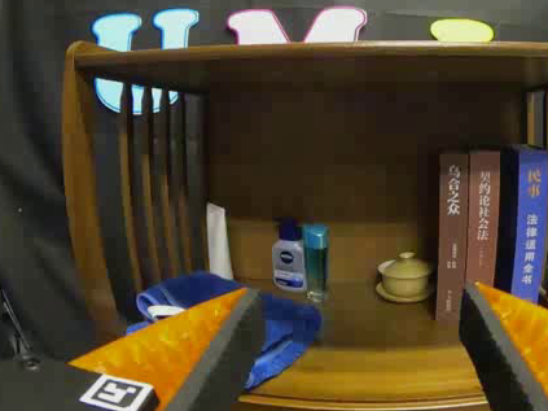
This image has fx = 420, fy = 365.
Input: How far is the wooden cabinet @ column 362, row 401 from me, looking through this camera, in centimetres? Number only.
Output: 37.9
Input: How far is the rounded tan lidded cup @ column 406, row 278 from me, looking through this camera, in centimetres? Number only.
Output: 57.6
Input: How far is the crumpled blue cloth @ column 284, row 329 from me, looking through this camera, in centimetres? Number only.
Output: 46.0
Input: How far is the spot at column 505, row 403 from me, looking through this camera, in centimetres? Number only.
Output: 8.7
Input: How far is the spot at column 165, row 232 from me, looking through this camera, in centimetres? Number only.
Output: 57.3
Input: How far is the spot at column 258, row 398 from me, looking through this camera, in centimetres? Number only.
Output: 39.7
